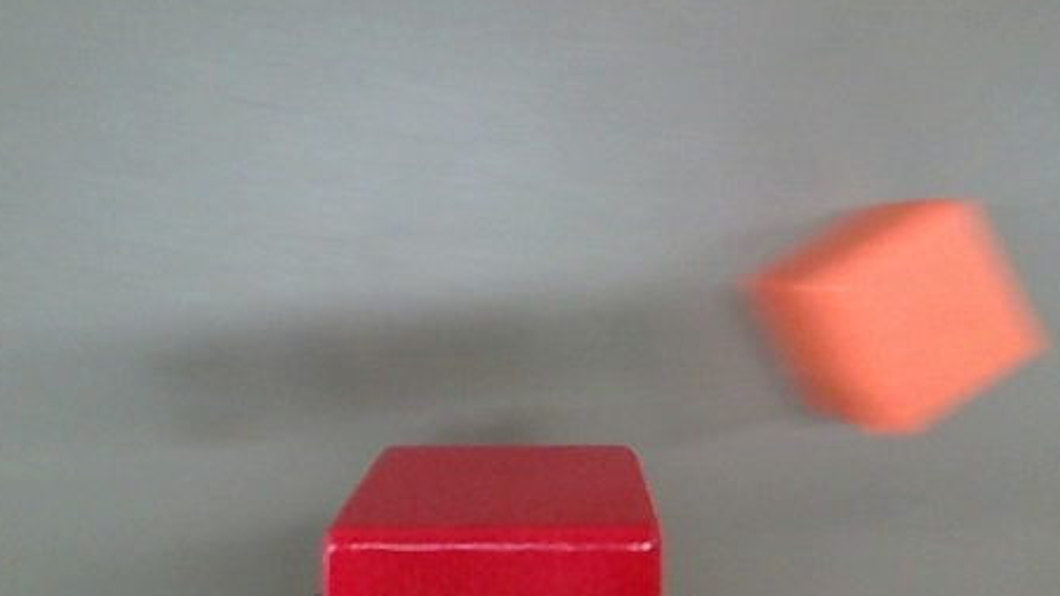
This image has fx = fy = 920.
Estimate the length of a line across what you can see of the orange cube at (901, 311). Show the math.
Real size ≈ 7.4 cm
Edge pixels: (794, 379), (1000, 250)
Size in the image = √((1000 - 794)² + (379 - 250)²) = 243 px
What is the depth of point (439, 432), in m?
0.28
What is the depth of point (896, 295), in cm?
24.6
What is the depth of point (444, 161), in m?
0.27
